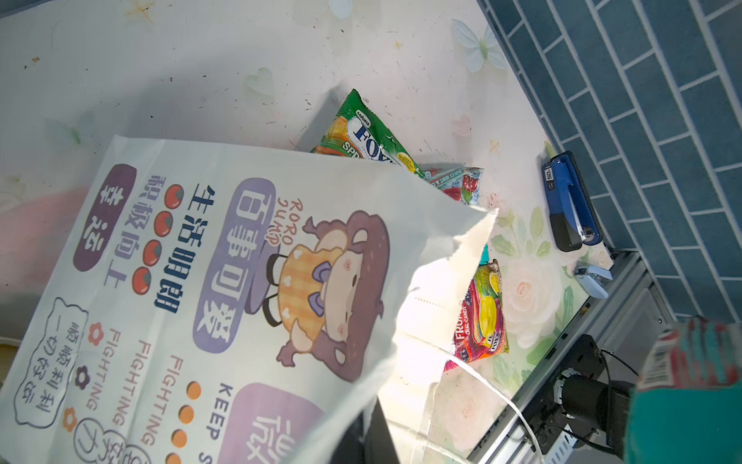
Which side of the green packet at pixel (x=356, y=137), left or right in the camera view, faces away from the dark blue stapler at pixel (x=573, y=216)? Left
If motion from the dark blue stapler's position to the green packet at pixel (x=356, y=137)'s position continued one more equal step, would it end up to the left or right of the green packet at pixel (x=356, y=137)? Left
